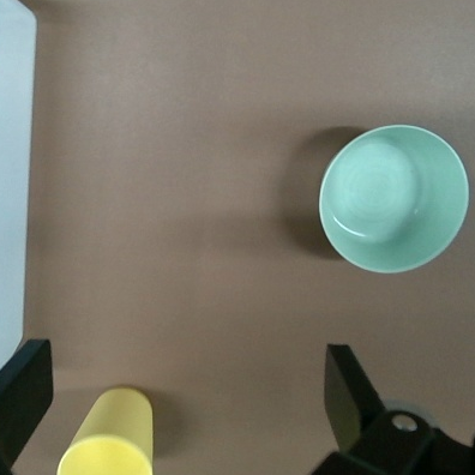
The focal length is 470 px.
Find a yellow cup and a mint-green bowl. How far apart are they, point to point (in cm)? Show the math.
Yellow cup: at (112, 445), depth ≈ 39.8 cm
Mint-green bowl: at (395, 187), depth ≈ 40.9 cm
Offset across the image ≈ 33.3 cm
Depth offset = 40.9 − 39.8 = 1.1 cm
Distance = √(offset across the image² + depth offset²) = √(33.3² + 1.1²) = 33.3 cm
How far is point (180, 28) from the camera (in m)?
0.382
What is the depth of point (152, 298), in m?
0.428
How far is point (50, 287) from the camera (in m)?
0.425
